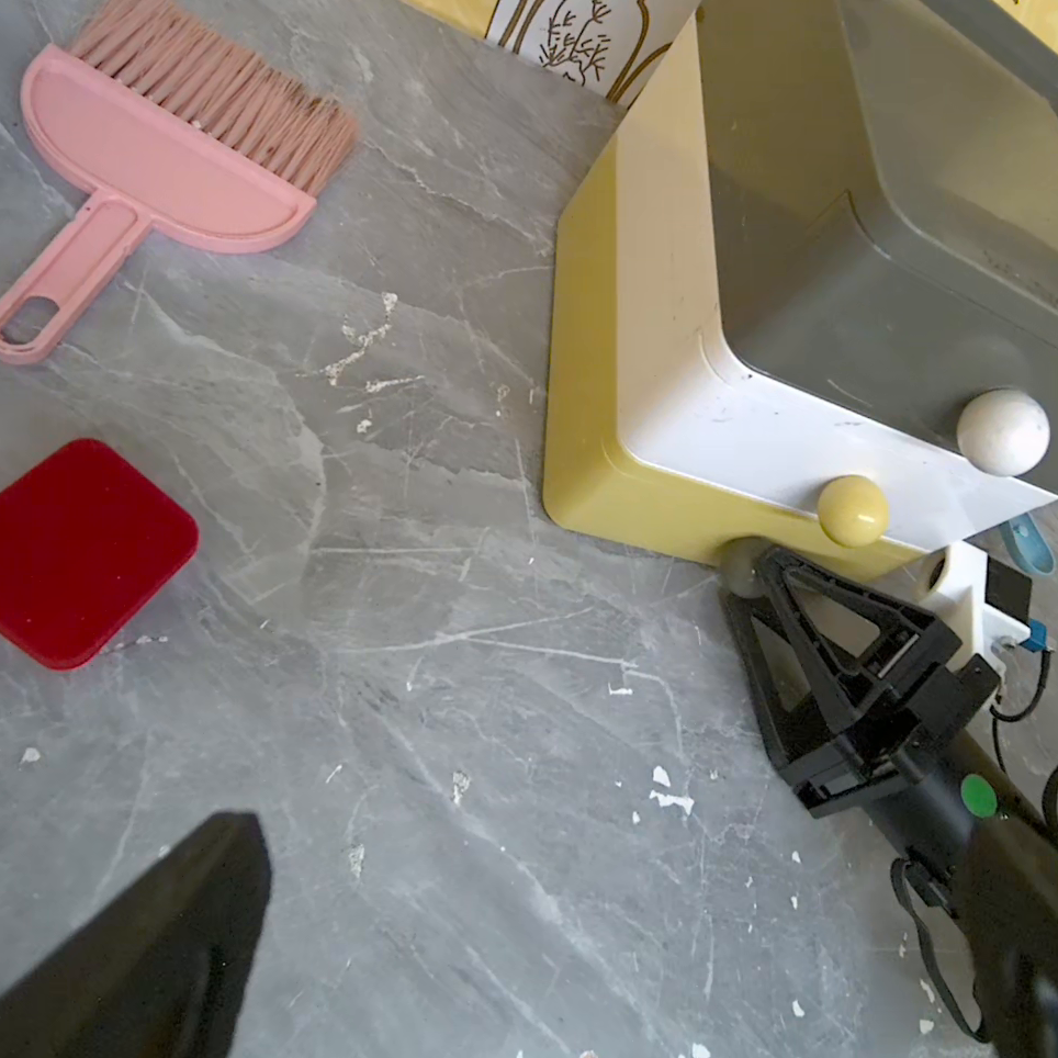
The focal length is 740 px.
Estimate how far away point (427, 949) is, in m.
0.26
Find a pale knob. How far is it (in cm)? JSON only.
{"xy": [1000, 421], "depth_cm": 25.3}
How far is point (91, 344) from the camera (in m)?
0.29
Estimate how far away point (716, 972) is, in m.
0.31
